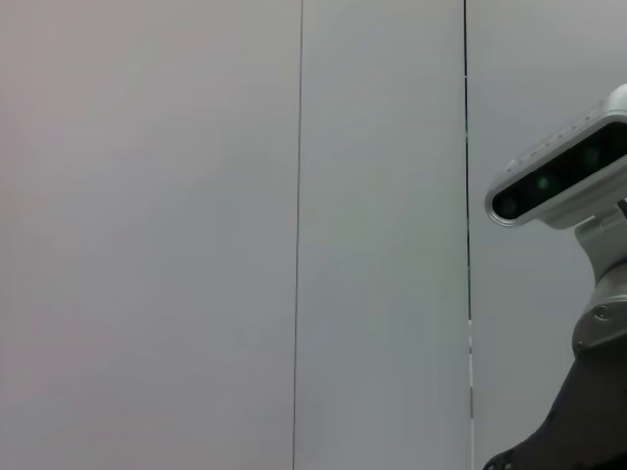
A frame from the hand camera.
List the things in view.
A pale grey panelled surface and a camera-like device on a jointed mount with a dark lower part are in view.
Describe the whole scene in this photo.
A plain, pale grey surface with thin vertical seams fills most of the view. On the right, part of a device with a light-coloured casing and a dark, glossy front is held on a jointed mount, with a dark part below it.
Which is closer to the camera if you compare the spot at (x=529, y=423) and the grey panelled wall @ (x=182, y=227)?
The grey panelled wall @ (x=182, y=227)
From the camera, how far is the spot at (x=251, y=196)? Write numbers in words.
Six hundred thirty-three millimetres
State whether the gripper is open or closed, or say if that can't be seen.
Can't tell; no gripper fingers are clearly visible.
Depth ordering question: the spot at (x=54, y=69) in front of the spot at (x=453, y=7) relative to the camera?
Yes
